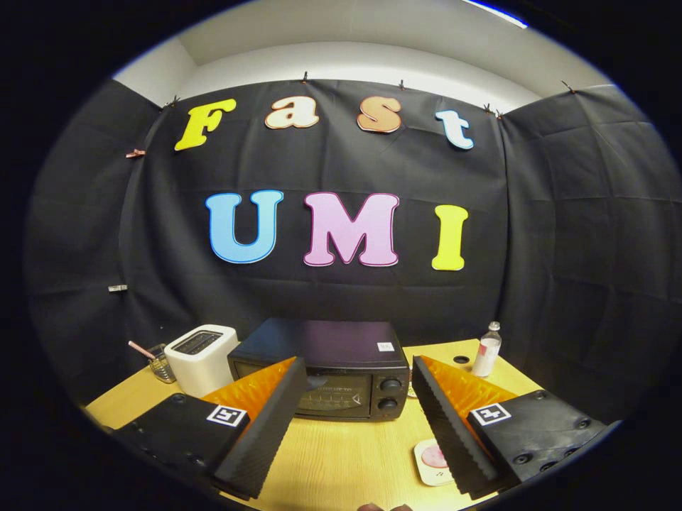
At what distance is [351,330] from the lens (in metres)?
0.500

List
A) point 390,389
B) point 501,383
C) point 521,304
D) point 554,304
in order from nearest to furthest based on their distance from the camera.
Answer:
point 390,389 < point 501,383 < point 554,304 < point 521,304

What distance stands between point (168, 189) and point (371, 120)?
952 mm

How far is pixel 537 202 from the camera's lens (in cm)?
79.5

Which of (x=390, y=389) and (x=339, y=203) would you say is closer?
(x=390, y=389)

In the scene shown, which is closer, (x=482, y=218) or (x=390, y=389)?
(x=390, y=389)

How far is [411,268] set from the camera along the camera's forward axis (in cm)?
87.5

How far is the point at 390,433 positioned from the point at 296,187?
2.974 ft

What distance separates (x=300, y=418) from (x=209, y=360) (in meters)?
0.239

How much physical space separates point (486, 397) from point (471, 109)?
1450 millimetres

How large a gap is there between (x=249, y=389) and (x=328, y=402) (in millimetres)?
350

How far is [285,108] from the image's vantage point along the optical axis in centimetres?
81.5

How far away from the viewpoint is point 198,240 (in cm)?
80.6

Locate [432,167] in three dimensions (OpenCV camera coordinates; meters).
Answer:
(0.384, -0.435, 0.874)

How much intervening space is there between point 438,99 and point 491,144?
15.43 inches

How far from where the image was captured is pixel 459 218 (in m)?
0.889

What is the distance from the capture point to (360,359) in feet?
1.182

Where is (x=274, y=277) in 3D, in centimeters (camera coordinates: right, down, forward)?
(-24.7, 9.0, 83.5)

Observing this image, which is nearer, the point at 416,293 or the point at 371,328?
the point at 371,328

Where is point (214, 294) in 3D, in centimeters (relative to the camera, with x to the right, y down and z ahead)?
(-50.4, 16.8, 81.3)

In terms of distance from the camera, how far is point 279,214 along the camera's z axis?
83.1 centimetres

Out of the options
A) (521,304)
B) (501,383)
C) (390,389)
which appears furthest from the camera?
(521,304)

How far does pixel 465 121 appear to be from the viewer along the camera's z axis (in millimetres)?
881
